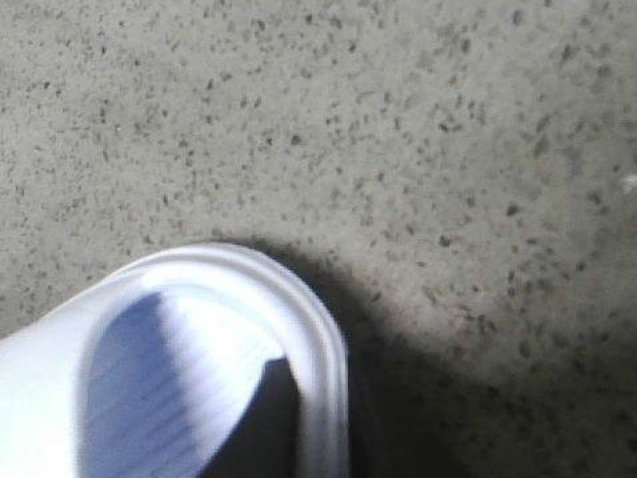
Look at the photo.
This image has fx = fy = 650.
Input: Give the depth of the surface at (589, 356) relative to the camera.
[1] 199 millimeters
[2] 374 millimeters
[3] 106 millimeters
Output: [3]
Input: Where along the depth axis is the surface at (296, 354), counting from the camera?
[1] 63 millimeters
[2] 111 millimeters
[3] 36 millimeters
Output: [2]
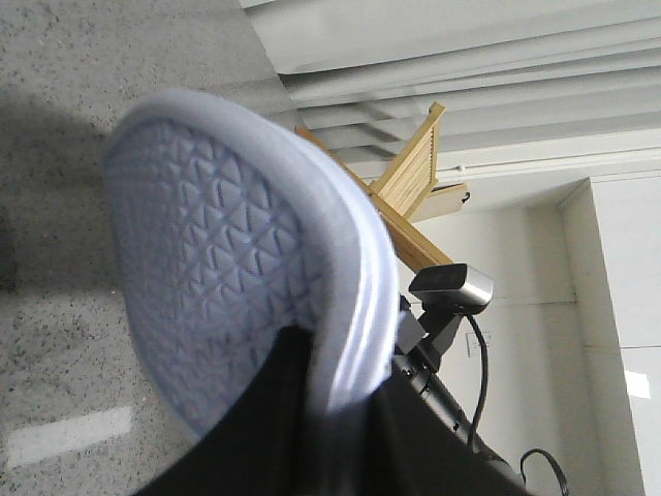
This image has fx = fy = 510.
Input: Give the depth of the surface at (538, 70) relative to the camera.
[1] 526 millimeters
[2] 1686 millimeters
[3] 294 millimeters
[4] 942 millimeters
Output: [4]
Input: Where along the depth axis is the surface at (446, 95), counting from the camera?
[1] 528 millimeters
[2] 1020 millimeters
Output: [2]
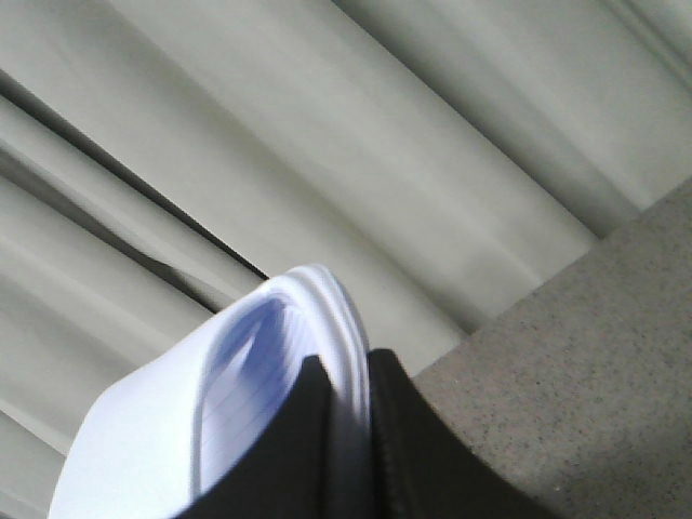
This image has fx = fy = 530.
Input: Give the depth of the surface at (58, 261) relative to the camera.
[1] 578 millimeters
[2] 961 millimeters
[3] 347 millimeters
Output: [1]
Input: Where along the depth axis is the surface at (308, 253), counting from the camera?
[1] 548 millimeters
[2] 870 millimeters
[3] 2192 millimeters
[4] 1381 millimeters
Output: [1]
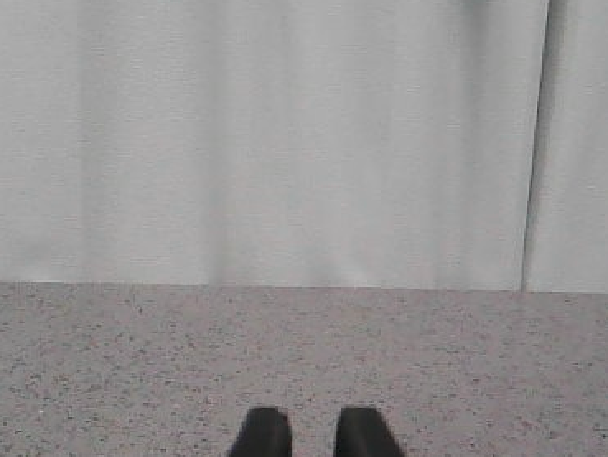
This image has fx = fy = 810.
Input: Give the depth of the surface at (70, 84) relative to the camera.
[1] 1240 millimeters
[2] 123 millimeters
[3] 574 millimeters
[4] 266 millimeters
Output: [3]
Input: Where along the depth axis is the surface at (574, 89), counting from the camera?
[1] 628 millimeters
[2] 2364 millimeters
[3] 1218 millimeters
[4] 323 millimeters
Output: [1]
